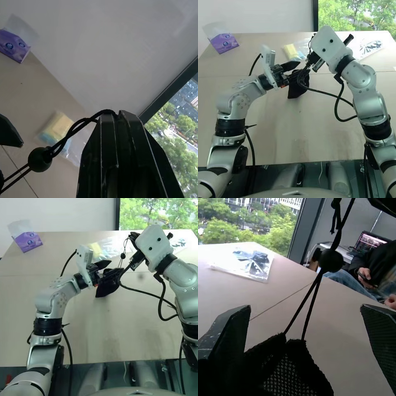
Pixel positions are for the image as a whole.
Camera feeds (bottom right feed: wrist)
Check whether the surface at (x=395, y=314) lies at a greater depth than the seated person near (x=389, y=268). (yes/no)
No.
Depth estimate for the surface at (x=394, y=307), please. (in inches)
31in.
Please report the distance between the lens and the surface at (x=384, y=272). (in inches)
Estimated at 41in.
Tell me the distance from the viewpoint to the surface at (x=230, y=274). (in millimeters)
Approximately 446mm.
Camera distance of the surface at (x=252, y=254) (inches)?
Somewhere near 24in.
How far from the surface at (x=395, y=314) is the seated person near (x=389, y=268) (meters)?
Best guess: 1.11m.
